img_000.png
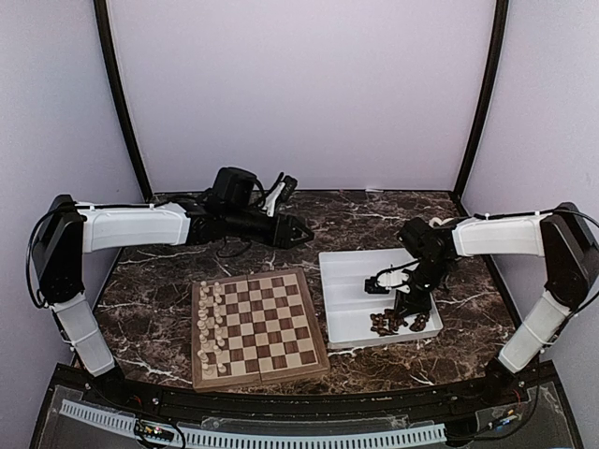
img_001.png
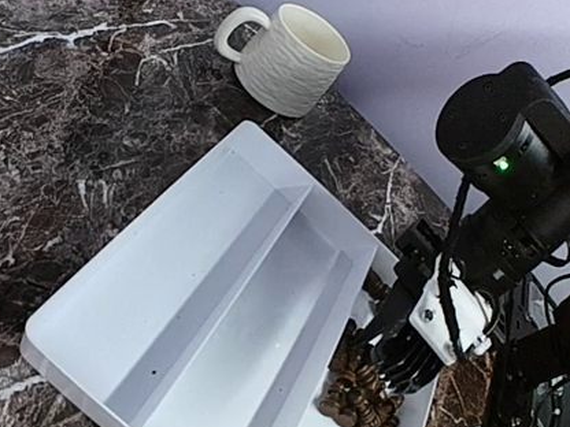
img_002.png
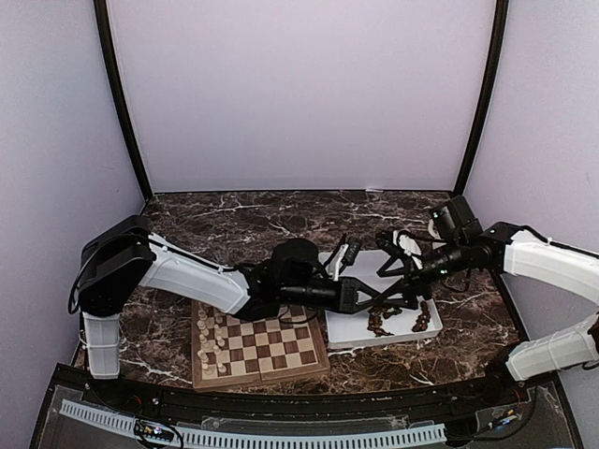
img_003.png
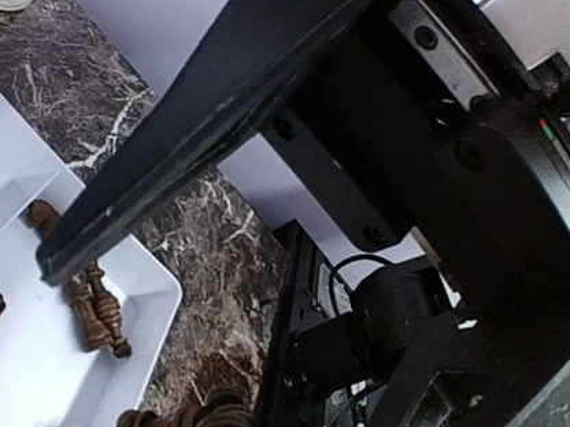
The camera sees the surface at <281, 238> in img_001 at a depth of 39.5 centimetres.
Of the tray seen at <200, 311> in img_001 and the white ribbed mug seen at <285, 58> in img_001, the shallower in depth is the tray.
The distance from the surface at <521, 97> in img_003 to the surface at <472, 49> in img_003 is 1.6 centimetres.
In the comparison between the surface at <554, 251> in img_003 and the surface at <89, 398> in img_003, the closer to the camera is the surface at <554, 251> in img_003.
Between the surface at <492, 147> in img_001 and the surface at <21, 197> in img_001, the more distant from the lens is the surface at <21, 197> in img_001.
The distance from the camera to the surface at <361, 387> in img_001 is 34.4 centimetres.
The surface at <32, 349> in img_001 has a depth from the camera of 20.4 centimetres.
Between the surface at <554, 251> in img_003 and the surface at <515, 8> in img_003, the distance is 5.9 centimetres.
